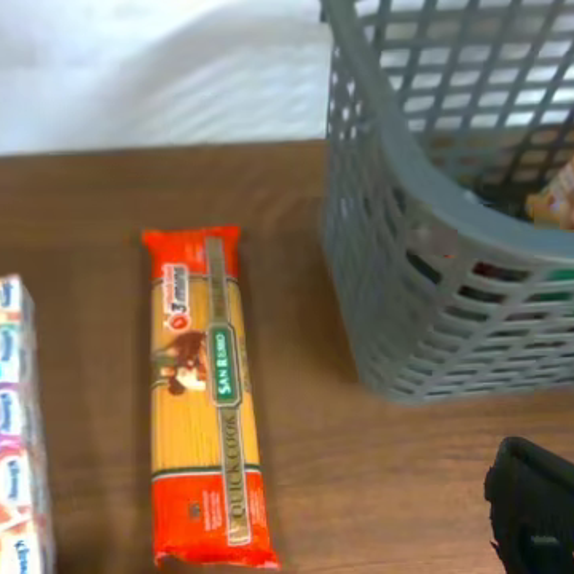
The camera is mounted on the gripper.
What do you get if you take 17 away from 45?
28

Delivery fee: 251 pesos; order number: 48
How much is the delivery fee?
The delivery fee is 251 pesos.

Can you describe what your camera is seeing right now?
A red and yellow packet of San Remo spaghetti lies on a brown wooden surface between a stack of wrapped tissue packs and a grey plastic basket.

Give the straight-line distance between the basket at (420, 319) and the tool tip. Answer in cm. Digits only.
24.8

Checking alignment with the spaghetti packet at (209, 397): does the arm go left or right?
left

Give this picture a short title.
Groceries and a Basket on a Wooden Table.

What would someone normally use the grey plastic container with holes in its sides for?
It is normally used for holding and carrying items.

